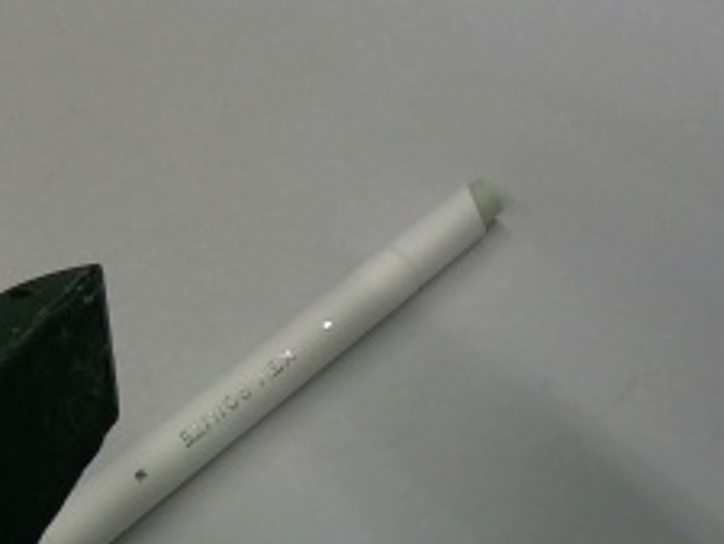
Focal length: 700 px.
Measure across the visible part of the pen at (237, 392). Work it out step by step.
True size ≈ 1.2 cm
Opposite edges: (226, 378), (259, 418)
Apparent size = √((259 − 226)² + (418 − 378)²) = 52 px
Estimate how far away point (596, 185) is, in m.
0.17
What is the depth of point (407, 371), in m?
0.15
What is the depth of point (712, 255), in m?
0.16
